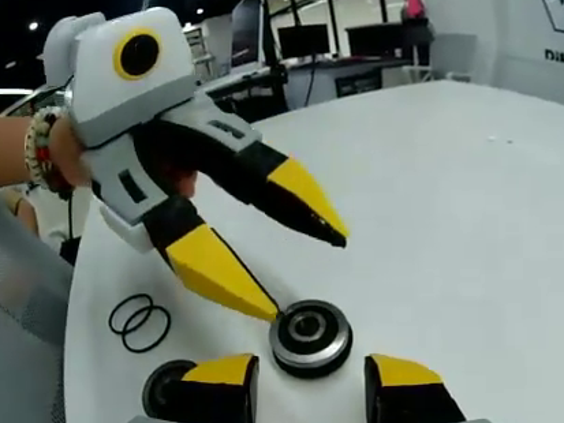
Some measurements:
[INFO] the wheel seen at (312, 336) distance from lens: 13.1 cm
[INFO] the spot at (161, 384) distance to camera: 11.9 cm
[INFO] the spot at (97, 302) distance from viewpoint: 21.3 cm
[INFO] real distance the wheel seen at (312, 336) to the spot at (324, 329): 0.7 cm
[INFO] the spot at (324, 329) observed depth: 13.3 cm
[INFO] the spot at (393, 340) camera depth: 13.8 cm
[INFO] the spot at (478, 285) rearward offset from the spot at (123, 51): 3.9 cm
[INFO] distance camera to the spot at (459, 257): 17.6 cm
